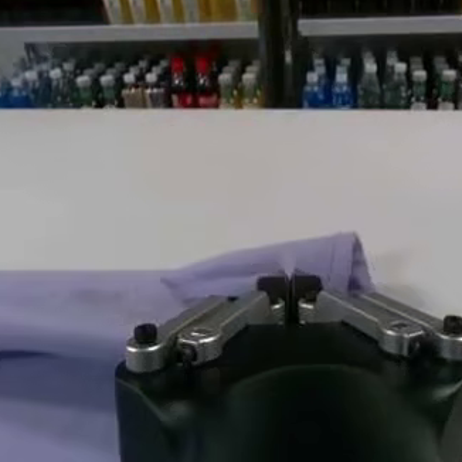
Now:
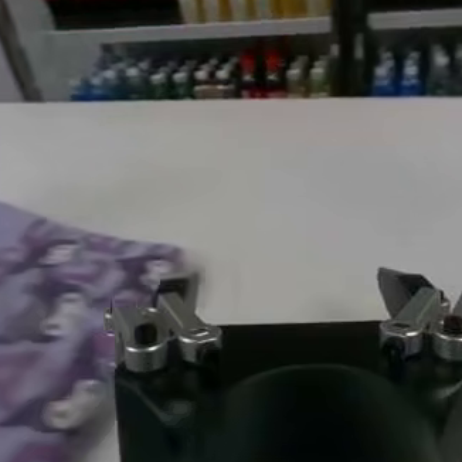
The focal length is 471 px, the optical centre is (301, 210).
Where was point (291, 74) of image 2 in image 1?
[222, 79]
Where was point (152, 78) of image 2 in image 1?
[77, 80]
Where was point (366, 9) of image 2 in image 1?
[295, 15]
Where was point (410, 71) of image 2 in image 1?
[341, 78]
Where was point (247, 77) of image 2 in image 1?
[177, 81]
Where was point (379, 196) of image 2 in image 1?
[254, 216]
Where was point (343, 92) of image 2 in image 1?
[275, 100]
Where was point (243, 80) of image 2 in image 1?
[172, 84]
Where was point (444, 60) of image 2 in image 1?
[374, 67]
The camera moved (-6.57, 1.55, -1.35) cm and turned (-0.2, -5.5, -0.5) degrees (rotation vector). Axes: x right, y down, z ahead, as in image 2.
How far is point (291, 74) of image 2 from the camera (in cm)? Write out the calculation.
In image 1: (222, 79)
Lens distortion: small
With the camera's turn undone = (222, 79) rotated by (0.2, 5.5, 0.5) degrees = (269, 78)
Shift in x = 269 − 291 = -22 px
Pixels from centre = 269 − 301 = -32 px
Depth = (focal length × move right − pixels from centre × move ahead) / shift = (471 × (-6.57) − (-32) × (-1.35)) / (-22) = (-3094.47 − 43.2) / (-22) = -3137.67 / (-22) = 142.6 cm
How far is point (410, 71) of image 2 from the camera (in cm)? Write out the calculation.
In image 1: (341, 78)
Lens distortion: small
With the camera's turn undone = (341, 78) rotated by (0.2, 5.5, 0.5) degrees = (388, 75)
Shift in x = 388 − 410 = -22 px
Pixels from centre = 388 − 301 = 87 px
Depth = (focal length × move right − pixels from centre × move ahead) / shift = (471 × (-6.57) − 87 × (-1.35)) / (-22) = (-3094.47 − (-117.45)) / (-22) = -2977.02 / (-22) = 135.3 cm
